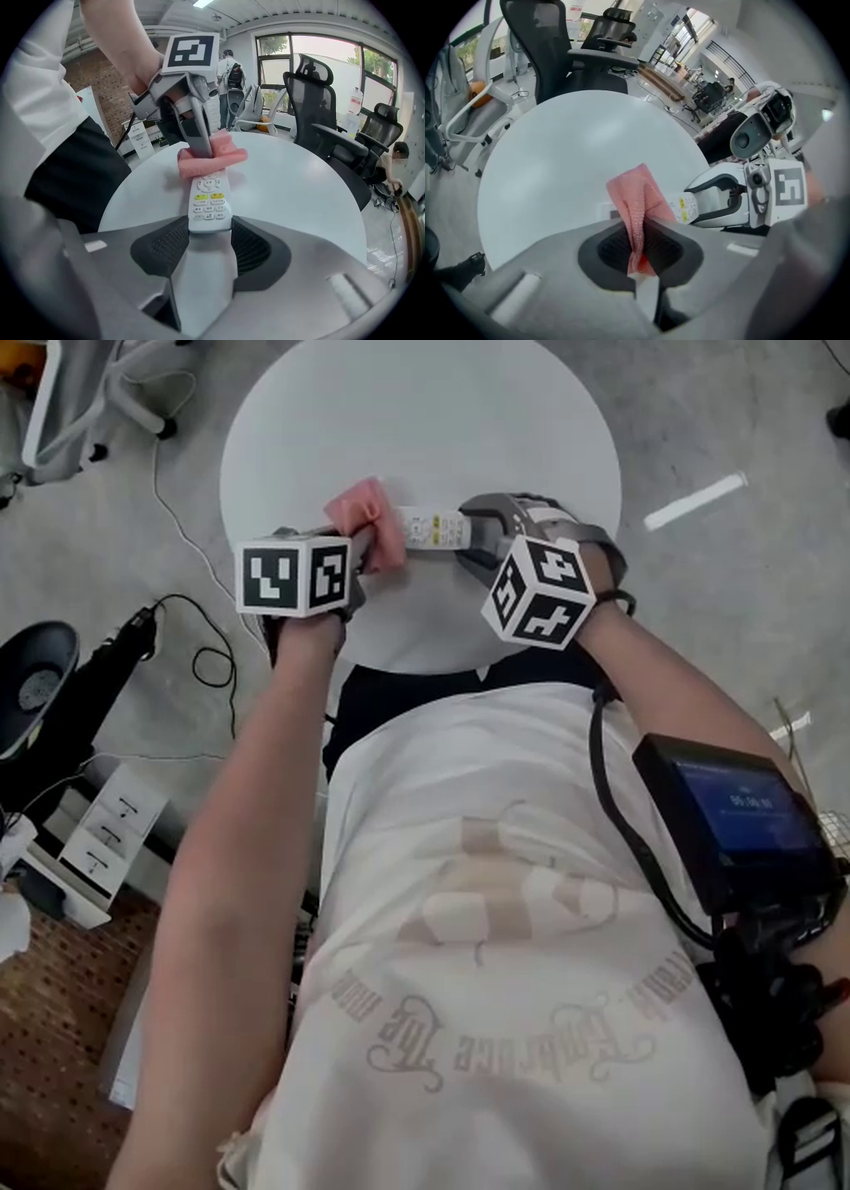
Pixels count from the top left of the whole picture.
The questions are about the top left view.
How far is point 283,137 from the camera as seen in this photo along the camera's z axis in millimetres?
1813

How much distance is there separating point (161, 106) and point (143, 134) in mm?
2063

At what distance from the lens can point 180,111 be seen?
0.380 ft

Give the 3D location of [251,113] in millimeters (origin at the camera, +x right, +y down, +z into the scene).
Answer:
(351, -484, 778)

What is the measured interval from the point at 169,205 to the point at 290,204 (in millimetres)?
180

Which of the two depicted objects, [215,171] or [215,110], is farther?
[215,110]

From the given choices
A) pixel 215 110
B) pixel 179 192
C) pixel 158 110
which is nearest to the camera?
pixel 158 110

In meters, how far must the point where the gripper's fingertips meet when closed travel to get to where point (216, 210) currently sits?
0.013

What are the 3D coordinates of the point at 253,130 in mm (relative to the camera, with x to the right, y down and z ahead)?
(398, -359, 872)

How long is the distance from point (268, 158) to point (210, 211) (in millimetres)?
175

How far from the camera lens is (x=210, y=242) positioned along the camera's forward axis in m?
0.098

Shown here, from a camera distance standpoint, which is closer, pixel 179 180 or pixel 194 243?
pixel 194 243

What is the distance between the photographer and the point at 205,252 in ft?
0.293

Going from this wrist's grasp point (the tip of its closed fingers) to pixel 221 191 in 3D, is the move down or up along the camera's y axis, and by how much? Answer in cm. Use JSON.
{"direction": "up", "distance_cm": 2.4}

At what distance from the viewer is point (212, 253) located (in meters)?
0.088

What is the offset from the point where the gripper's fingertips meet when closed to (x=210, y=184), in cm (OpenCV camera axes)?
(0.5, -3.2, 2.4)

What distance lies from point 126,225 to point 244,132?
37.8cm

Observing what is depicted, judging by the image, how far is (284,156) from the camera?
7.89 inches

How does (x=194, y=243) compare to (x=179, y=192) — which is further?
(x=179, y=192)

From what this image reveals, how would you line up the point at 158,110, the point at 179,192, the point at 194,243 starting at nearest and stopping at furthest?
1. the point at 194,243
2. the point at 158,110
3. the point at 179,192

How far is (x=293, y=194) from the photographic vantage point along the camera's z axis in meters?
0.127

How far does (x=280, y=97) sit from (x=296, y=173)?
765 mm

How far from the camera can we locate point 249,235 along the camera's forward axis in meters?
0.071

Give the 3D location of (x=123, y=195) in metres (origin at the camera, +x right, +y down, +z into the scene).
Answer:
(-0.186, 0.057, 0.169)

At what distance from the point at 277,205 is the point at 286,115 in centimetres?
286.1

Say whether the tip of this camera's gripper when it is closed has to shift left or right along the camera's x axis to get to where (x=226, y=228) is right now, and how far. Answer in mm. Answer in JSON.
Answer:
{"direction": "right", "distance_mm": 23}

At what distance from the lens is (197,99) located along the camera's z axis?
0.374 ft
